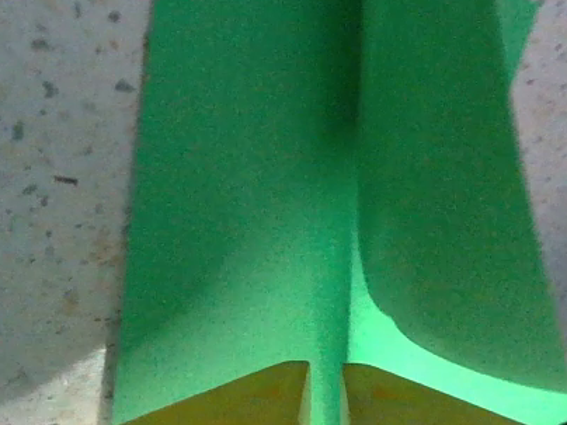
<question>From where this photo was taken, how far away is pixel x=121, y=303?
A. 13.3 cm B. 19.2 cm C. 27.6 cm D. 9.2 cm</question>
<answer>D</answer>
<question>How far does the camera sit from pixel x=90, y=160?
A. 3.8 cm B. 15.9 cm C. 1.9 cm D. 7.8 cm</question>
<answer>D</answer>
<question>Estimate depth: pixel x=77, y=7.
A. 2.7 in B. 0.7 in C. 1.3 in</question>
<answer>A</answer>
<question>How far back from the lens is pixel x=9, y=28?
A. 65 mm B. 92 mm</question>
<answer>A</answer>
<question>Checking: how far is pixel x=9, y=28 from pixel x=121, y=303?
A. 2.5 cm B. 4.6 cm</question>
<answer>B</answer>
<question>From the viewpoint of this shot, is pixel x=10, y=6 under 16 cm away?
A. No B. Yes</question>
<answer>B</answer>
